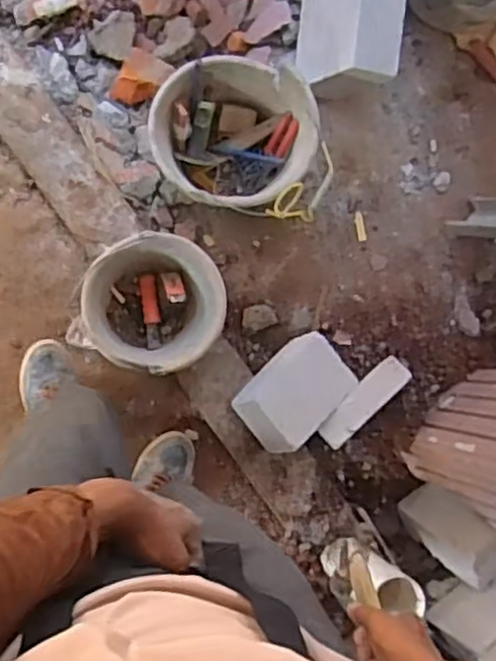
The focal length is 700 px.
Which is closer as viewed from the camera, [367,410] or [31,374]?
[31,374]

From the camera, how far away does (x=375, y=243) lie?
1.49 m

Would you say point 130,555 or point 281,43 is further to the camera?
point 281,43

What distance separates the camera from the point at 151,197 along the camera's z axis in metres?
1.38

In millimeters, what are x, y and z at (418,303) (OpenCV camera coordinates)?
(343, -57, 1477)

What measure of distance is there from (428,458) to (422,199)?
0.52 meters

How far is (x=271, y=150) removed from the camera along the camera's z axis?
135.1 centimetres

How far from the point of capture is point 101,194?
1.32 metres

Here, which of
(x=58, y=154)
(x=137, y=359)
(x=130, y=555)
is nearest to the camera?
(x=130, y=555)

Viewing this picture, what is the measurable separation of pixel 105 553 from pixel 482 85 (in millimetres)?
1355

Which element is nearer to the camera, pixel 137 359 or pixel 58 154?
pixel 137 359

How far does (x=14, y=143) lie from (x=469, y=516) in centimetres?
113.9

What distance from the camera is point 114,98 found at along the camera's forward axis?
135.9 centimetres

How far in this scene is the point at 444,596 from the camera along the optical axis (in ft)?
4.79

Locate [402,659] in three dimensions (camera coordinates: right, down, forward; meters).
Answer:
(0.136, 0.295, 0.657)

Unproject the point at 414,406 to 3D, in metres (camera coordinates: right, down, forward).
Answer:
(0.330, 0.152, 1.464)

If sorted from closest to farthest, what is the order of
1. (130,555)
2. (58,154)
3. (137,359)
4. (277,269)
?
(130,555), (137,359), (58,154), (277,269)

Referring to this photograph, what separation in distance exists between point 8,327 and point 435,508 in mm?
927

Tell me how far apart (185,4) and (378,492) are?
1.07 meters

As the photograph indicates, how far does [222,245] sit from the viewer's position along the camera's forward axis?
4.684ft

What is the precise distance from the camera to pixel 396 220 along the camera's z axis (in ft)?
4.90

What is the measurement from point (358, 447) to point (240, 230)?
49.5 cm

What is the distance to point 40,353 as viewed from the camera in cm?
126.1
